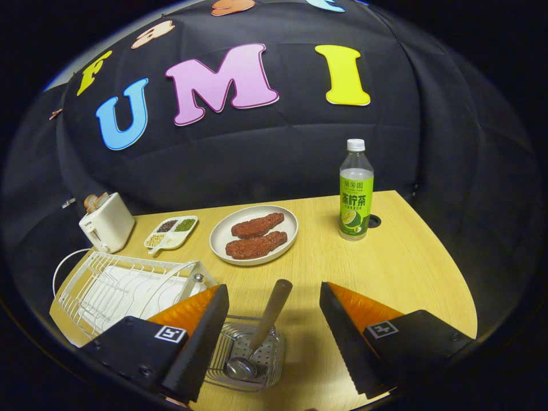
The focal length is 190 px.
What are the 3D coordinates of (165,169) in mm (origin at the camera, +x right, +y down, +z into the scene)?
(-402, -158, 599)

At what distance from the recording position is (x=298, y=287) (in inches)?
10.20

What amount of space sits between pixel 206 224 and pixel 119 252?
34.0 cm

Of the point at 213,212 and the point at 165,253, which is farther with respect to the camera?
the point at 213,212

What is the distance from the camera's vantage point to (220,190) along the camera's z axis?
25.29 inches

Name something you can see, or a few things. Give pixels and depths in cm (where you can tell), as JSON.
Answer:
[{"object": "table", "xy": [406, 269], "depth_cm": 22.8}, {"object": "plate", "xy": [219, 237], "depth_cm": 41.0}, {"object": "spoon", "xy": [261, 333], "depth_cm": 12.1}, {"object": "basket", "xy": [270, 365]}]

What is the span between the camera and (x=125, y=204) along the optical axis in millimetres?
681

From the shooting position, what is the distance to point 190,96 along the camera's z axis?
464 millimetres

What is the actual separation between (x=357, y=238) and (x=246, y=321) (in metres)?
0.25

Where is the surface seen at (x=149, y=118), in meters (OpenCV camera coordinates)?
(-0.444, -0.365, 0.489)

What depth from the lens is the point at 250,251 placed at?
1.094 ft

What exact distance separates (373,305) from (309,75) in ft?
2.09

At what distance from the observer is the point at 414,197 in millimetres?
654

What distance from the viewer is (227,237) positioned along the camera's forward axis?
413 mm

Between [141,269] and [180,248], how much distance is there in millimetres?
122

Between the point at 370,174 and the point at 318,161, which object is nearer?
the point at 370,174

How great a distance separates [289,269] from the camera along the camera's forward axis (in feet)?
0.98

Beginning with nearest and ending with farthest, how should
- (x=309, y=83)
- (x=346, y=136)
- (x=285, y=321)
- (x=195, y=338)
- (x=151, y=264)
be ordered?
(x=195, y=338)
(x=285, y=321)
(x=151, y=264)
(x=309, y=83)
(x=346, y=136)
